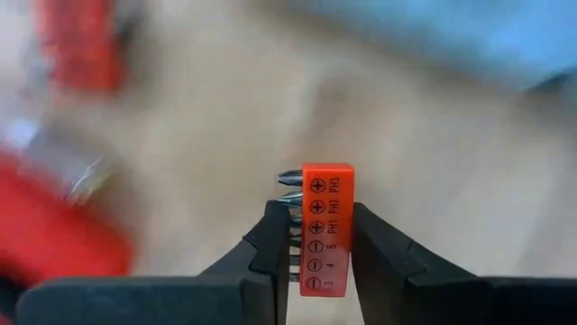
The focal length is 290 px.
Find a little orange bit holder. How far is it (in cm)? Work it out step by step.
Pixel: (325, 225)
Endpoints: (315, 163), (315, 295)
Apparent size = 295 - 163 = 132 px
True size ≈ 4.5 cm
Depth = focal length * true size / apparent size = 290 * 4.5 / 132 = 9.9 cm
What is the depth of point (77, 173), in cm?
10.1
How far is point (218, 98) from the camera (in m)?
0.103
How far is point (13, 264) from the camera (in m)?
0.092
